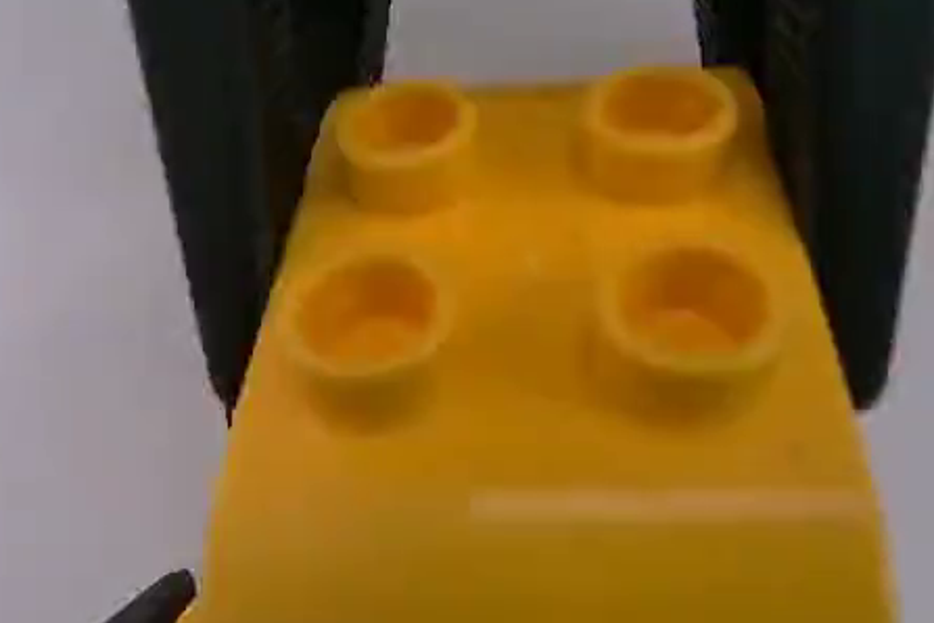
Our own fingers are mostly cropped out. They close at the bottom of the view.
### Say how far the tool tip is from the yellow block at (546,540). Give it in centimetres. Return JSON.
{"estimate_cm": 6.0}

